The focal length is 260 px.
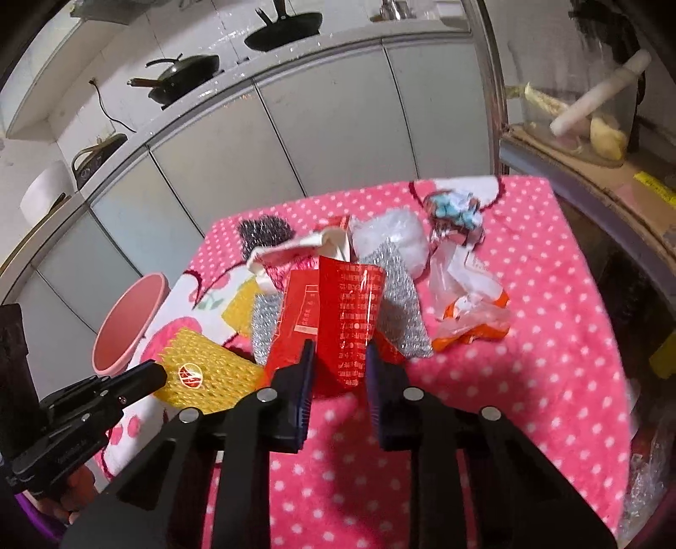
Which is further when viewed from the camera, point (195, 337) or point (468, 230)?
point (468, 230)

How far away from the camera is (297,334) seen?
5.69 inches

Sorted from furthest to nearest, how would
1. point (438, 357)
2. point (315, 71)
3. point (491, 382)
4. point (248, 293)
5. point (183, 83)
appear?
1. point (183, 83)
2. point (315, 71)
3. point (248, 293)
4. point (438, 357)
5. point (491, 382)

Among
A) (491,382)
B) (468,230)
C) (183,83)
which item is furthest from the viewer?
(183,83)

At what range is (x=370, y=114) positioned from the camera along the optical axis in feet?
2.21

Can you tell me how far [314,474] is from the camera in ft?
0.43

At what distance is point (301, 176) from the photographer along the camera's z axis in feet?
2.55

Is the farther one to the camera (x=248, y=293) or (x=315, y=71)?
(x=315, y=71)

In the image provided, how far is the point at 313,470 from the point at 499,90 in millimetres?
503

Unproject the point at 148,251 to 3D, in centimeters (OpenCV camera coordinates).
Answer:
(-74.8, -10.7, 81.7)

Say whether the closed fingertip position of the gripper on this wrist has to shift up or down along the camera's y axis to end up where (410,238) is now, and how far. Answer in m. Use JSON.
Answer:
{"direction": "up", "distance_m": 0.067}

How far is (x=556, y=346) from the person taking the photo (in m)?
0.13

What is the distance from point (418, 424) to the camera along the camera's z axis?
0.07 metres

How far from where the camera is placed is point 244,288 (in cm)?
25.6

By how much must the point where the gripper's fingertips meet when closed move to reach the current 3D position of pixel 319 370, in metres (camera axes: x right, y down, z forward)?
(-0.010, 0.004, -0.019)

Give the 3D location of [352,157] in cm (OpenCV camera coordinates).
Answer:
(4.1, -38.5, 76.5)

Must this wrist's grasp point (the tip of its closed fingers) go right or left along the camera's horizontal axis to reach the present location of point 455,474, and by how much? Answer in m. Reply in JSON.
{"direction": "right", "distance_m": 0.026}

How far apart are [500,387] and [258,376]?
0.16 meters

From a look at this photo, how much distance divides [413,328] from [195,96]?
800mm

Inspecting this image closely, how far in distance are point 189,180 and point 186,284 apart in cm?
55.9

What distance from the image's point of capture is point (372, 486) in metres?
0.12

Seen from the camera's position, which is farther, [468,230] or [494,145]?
[494,145]

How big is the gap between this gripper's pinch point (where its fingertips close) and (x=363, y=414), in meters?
0.06

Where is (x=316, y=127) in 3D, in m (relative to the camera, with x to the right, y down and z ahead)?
(-0.068, -0.450, 0.680)

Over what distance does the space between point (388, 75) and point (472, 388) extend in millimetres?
816

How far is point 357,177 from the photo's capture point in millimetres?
815

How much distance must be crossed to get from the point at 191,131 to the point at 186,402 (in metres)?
0.78
